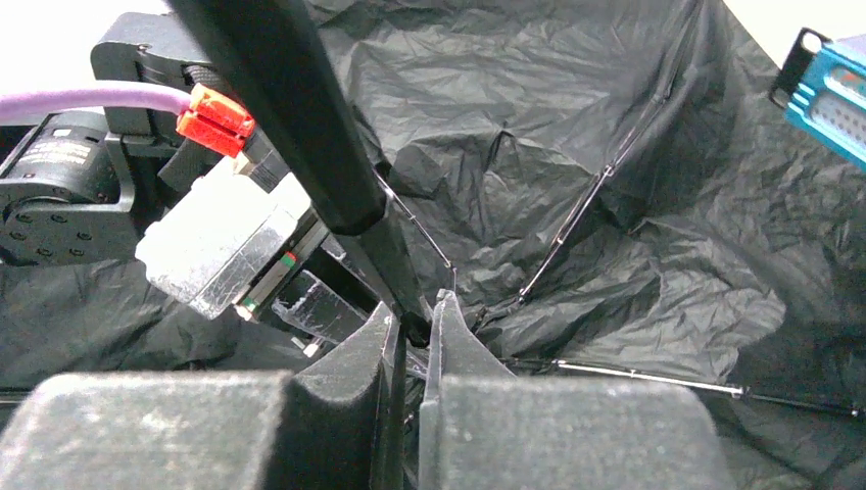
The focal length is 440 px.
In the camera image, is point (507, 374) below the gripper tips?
Yes.
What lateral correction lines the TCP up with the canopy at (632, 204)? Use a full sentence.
The left/right gap between the gripper fingers and the canopy at (632, 204) measures 16.9 centimeters to the right.
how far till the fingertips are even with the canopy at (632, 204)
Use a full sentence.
The forward distance from the fingertips along the gripper's axis to the canopy at (632, 204) is 18.8 centimeters.
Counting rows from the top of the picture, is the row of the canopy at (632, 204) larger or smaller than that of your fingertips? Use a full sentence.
The row number is smaller for the canopy at (632, 204).
